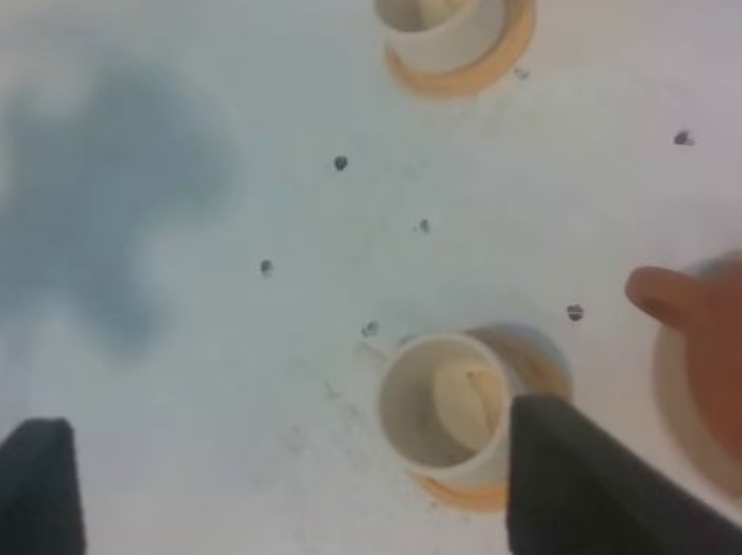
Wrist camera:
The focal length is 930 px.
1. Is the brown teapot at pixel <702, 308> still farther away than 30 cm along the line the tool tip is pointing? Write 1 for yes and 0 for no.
0
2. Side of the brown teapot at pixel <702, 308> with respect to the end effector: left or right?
right
